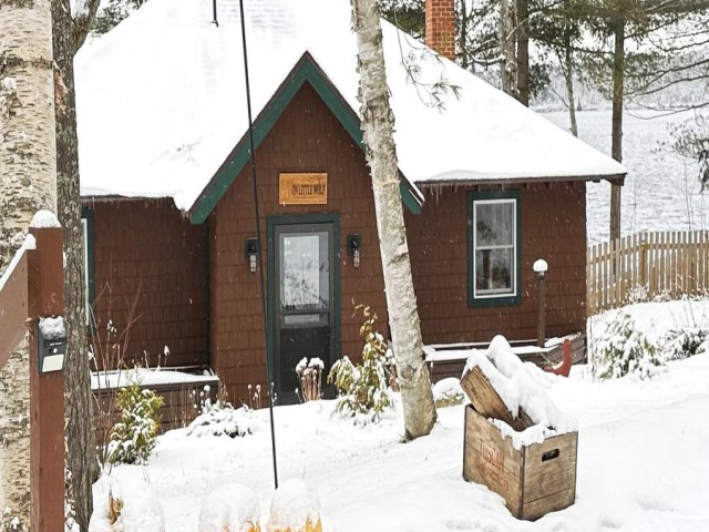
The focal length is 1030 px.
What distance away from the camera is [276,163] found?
1285 centimetres

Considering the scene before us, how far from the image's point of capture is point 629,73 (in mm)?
23339

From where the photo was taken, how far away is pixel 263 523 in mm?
5272

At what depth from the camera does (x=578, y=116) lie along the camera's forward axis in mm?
71792

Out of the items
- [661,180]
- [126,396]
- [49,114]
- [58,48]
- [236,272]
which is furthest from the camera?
[661,180]

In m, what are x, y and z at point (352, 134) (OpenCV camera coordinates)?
(-0.02, -1.64, 12.82)

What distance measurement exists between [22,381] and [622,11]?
18815mm

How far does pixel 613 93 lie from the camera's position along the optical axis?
23.7 meters

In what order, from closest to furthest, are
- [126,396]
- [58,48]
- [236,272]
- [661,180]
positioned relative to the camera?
1. [58,48]
2. [126,396]
3. [236,272]
4. [661,180]

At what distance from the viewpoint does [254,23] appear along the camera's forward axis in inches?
617

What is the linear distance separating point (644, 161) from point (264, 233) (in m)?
47.9

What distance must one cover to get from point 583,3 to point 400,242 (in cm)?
1503

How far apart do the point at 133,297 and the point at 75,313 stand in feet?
24.6

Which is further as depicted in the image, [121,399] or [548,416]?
[121,399]

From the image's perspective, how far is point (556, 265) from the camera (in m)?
15.6

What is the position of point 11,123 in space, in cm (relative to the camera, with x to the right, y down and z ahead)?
(-165, -69, 494)

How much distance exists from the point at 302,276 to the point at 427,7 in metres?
6.05

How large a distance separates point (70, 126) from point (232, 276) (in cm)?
671

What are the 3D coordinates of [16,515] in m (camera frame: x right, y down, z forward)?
(-1.65, 1.22, 5.01)

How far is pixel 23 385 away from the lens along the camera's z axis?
4.92 metres

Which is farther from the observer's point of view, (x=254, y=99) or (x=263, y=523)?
(x=254, y=99)

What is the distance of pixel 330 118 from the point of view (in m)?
13.0

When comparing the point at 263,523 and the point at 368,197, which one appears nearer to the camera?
the point at 263,523
